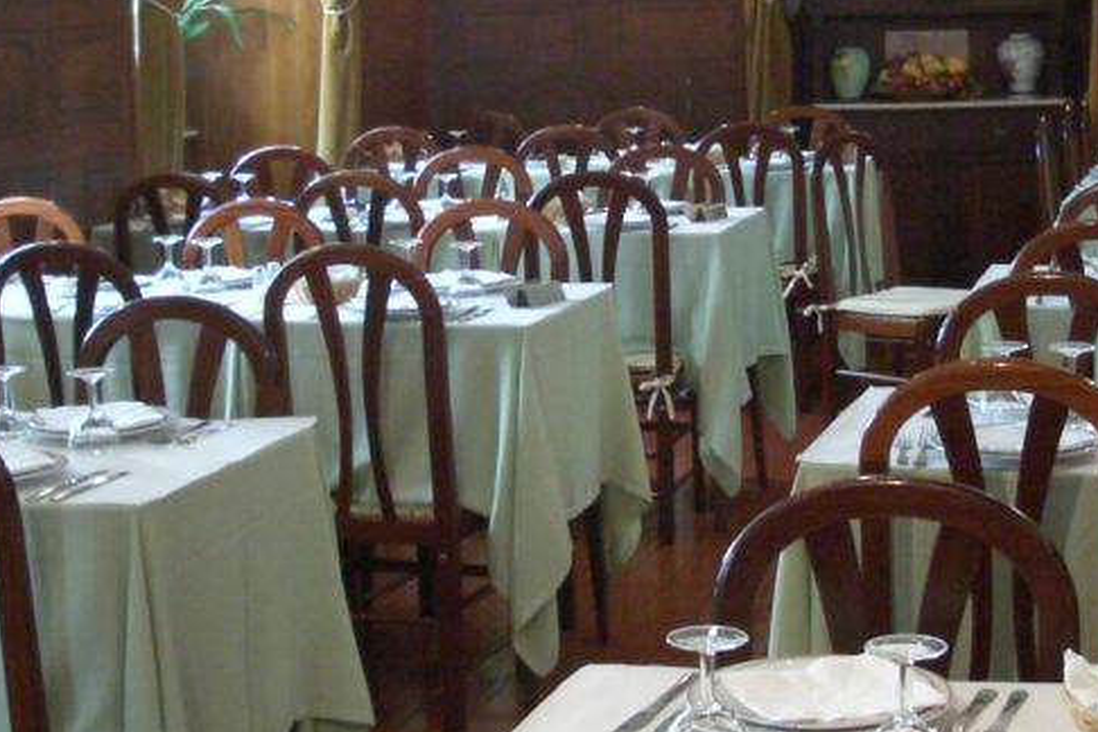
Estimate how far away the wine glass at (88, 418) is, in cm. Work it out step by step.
Edge pixels: (98, 366), (89, 459)
True size ≈ 15.1 cm
Apparent size = √((98 − 89)² + (459 − 366)²) = 93 px
Focal length ≈ 2340 px
Distance = focal length × true size / apparent size = 2340 × 15.1 / 93 = 379.9 cm
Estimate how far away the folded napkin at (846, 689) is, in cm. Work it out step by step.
Edge pixels: (724, 701), (945, 683)
True size ≈ 20.4 cm
Apparent size = √((945 − 724)² + (701 − 683)²) = 222 px
Distance = focal length × true size / apparent size = 2340 × 20.4 / 222 = 215.0 cm
